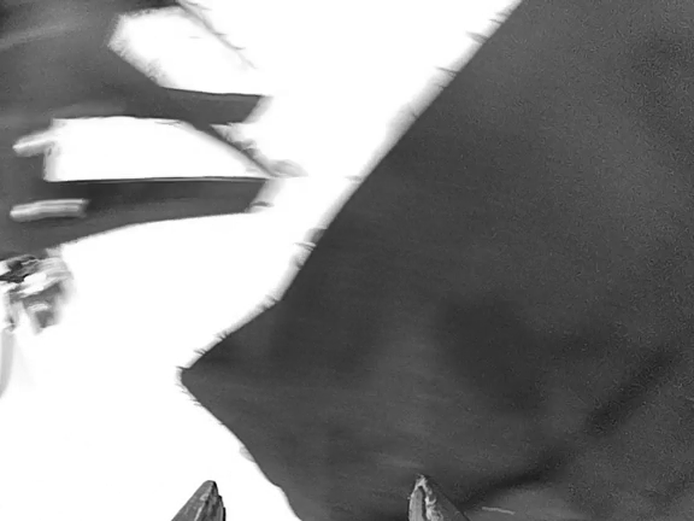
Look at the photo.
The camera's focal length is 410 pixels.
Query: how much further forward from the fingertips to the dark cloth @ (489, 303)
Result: The gripper's remaining advance to be level with the dark cloth @ (489, 303) is 2.8 in.
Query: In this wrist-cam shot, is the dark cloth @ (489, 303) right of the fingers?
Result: Yes
